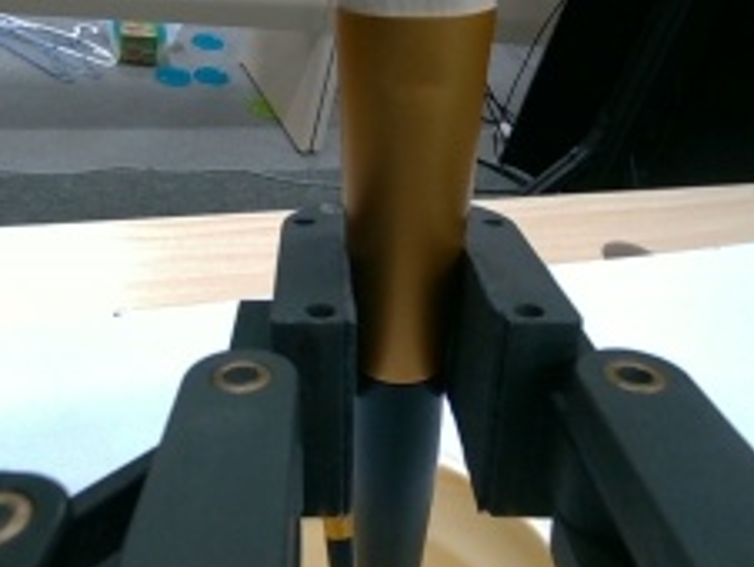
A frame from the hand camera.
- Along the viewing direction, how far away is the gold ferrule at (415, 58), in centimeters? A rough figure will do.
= 8
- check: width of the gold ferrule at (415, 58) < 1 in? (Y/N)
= Y
